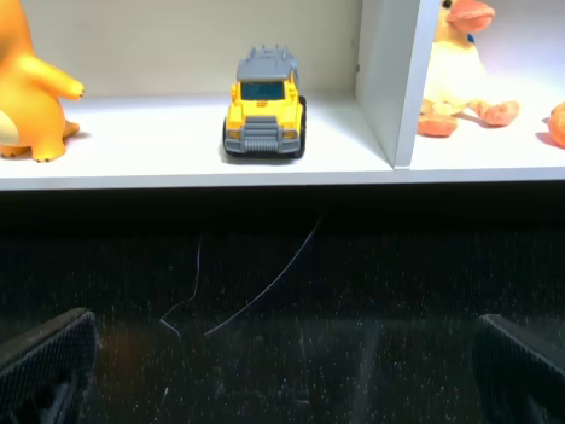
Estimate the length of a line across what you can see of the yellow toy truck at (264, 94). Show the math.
True size ≈ 8.7 cm
Edge pixels: (263, 156), (266, 49)
Size in pixels = √((266 - 263)² + (156 - 49)²) = 107 px
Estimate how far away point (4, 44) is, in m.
0.279
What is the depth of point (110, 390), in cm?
25.2
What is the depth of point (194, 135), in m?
0.359
